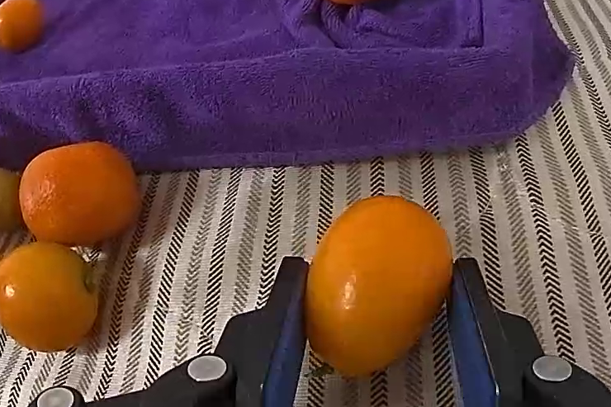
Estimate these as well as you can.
If I crop a thin strip at a time from the right side, which of the small orange at (380, 268) or the yellow fruit at (45, 305) stays in the picture longer?
the yellow fruit
If the yellow fruit at (45, 305) is nudged a bit to the left in the camera view, does the horizontal gap between it and the small orange at (380, 268) shrink?
no
